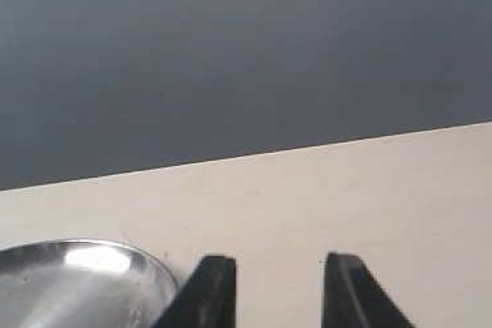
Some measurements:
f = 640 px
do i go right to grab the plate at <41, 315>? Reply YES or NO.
NO

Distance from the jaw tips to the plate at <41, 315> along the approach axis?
30 cm forward.

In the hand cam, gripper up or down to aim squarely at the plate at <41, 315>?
Down in the wrist-cam view.

